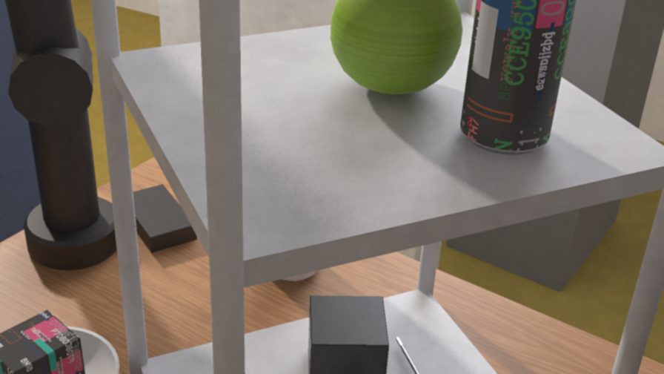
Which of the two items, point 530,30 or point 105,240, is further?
point 105,240

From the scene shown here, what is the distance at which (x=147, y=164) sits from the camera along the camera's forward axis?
1.07 m

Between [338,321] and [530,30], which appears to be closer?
[530,30]

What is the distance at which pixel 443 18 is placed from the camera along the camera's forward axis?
1.765ft

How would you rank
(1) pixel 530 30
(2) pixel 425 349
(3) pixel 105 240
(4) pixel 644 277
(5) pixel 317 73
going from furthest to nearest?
(3) pixel 105 240
(2) pixel 425 349
(5) pixel 317 73
(4) pixel 644 277
(1) pixel 530 30

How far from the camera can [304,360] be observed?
774 mm

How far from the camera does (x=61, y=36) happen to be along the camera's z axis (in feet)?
2.58

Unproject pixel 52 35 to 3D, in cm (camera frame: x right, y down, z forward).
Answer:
(-24.3, -13.1, 78.1)

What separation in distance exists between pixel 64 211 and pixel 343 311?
31.2 cm

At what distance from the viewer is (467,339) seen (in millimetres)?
805

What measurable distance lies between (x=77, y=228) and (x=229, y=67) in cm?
57.5

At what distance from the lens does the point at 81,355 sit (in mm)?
540

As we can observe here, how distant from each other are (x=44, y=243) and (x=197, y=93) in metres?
0.38

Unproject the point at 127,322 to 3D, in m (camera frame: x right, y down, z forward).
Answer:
(-0.167, 0.110, 0.733)

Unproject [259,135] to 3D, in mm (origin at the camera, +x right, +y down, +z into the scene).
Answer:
(-43, -30, 526)

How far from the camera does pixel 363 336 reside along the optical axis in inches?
27.99

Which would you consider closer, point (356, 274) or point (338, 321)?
point (338, 321)

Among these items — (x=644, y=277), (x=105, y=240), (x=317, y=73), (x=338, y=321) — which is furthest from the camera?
(x=105, y=240)

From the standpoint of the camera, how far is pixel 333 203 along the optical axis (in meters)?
0.47

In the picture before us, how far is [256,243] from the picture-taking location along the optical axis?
43.5 centimetres

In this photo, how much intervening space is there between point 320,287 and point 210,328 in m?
0.12

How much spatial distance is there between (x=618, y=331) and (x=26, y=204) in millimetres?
1568

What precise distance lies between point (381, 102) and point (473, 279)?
6.269 ft
